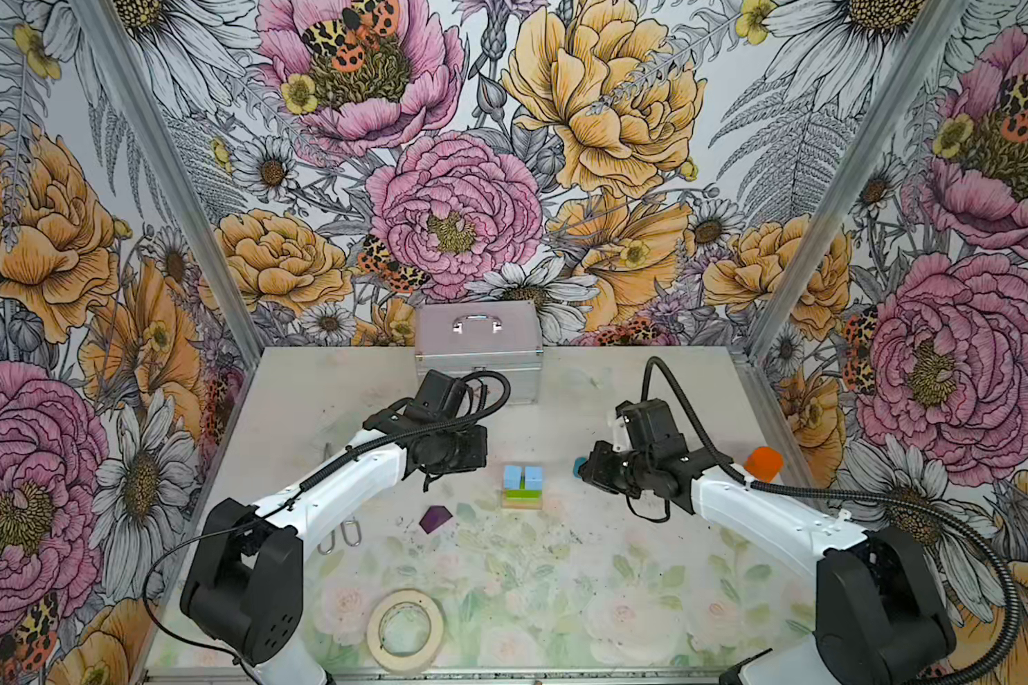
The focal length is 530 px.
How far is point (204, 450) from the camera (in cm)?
104.8
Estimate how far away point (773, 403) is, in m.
1.21
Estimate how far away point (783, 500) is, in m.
0.55
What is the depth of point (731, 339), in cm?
127.3
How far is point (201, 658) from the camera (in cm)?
80.3
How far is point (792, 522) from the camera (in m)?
0.52
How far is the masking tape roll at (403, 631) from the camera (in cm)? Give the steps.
Physical size ~ 12.6 cm
Edges: (374, 602), (432, 660)
Apparent size = sqrt((432 - 374)**2 + (660 - 602)**2) = 82 px
Depth = focal length * physical size / apparent size = 530 * 12.6 / 82 = 81.4 cm
